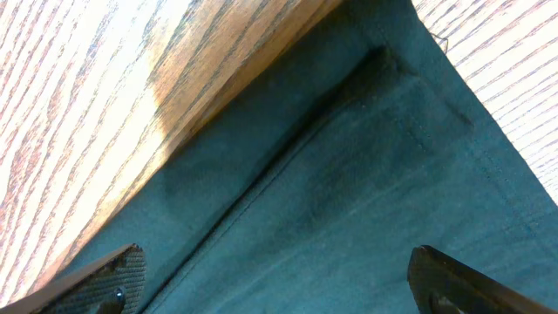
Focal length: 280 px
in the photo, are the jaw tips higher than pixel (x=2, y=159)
no

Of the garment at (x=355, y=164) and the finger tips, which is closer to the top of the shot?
the garment at (x=355, y=164)

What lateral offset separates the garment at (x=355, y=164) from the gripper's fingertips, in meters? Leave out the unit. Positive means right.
+0.04

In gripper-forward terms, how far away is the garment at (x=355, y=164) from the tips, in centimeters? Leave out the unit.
7

